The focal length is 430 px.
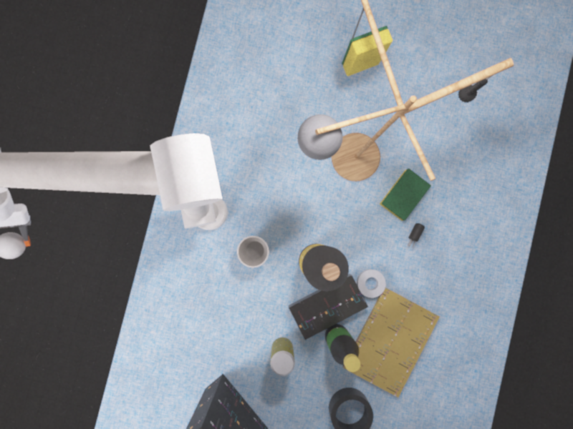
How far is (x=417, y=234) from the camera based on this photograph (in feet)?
3.46

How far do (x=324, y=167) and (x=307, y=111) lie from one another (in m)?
0.15

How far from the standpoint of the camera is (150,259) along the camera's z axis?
107.2 centimetres

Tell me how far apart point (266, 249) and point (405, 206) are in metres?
0.35

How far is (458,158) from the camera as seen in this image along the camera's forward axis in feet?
3.60

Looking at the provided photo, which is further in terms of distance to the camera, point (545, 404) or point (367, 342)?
point (545, 404)

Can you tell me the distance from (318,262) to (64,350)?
1378 mm

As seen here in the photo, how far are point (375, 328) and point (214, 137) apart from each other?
0.62 meters

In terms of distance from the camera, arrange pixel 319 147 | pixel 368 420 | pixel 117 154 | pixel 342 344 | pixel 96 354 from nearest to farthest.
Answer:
pixel 117 154 → pixel 319 147 → pixel 342 344 → pixel 368 420 → pixel 96 354

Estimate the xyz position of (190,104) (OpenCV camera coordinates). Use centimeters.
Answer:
(-24.1, -27.8, 109.1)

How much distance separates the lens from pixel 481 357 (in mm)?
1075

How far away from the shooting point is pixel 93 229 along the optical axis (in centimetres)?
173.9

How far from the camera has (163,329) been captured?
41.91 inches

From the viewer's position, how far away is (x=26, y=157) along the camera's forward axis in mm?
587

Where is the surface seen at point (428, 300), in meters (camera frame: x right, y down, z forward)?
(0.354, 0.215, 1.079)

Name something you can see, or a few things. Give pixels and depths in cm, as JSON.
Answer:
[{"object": "charger", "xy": [415, 233], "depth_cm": 105.7}, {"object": "ball", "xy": [321, 141], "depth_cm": 60.9}, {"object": "bottle", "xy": [324, 267], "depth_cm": 77.3}, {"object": "box", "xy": [327, 307], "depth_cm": 103.7}]

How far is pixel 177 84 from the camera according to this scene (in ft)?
5.81

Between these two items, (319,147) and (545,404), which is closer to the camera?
(319,147)
